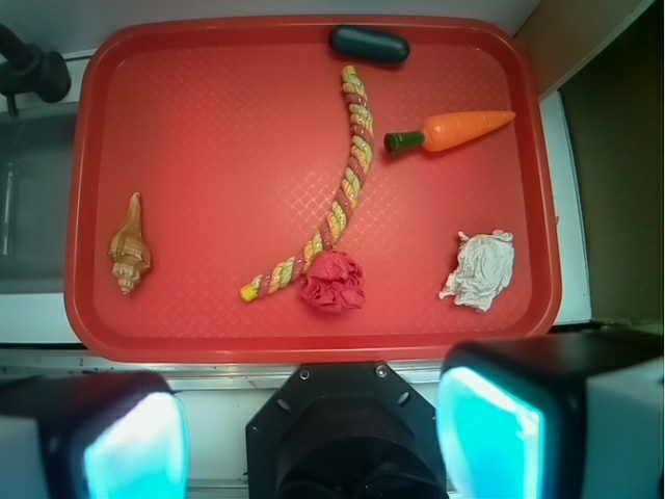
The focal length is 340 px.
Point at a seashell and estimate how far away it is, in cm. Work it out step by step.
Position in the image: (130, 245)
Edge pixels: (109, 247), (144, 241)
Apparent span = sqrt((144 - 109)^2 + (247 - 241)^2) = 36 px
Actual span: about 2.8 cm
Depth = focal length * actual span / apparent span = 340 * 2.8 / 36 = 26.4 cm
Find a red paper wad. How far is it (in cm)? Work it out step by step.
Position in the image: (333, 283)
Edge pixels: (328, 312), (340, 251)
Apparent span = sqrt((340 - 328)^2 + (312 - 251)^2) = 62 px
Actual span: about 4.7 cm
Depth = focal length * actual span / apparent span = 340 * 4.7 / 62 = 25.8 cm
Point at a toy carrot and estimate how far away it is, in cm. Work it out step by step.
Position in the image: (457, 130)
Edge pixels: (446, 114), (453, 146)
Apparent span = sqrt((453 - 446)^2 + (146 - 114)^2) = 33 px
Actual span: about 2.8 cm
Depth = focal length * actual span / apparent span = 340 * 2.8 / 33 = 28.8 cm
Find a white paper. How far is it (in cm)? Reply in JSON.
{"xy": [478, 269], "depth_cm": 26.7}
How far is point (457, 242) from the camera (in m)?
0.293
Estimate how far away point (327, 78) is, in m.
0.305
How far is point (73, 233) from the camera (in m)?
0.273
